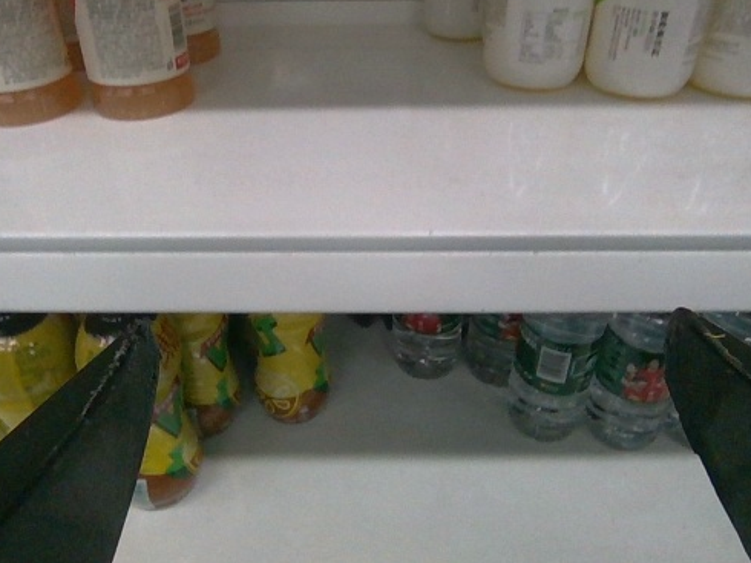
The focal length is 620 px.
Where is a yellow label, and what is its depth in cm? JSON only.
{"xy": [293, 368], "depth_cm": 50.3}
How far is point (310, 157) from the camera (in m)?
0.333
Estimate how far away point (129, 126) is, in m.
0.366
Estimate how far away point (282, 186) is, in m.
0.306
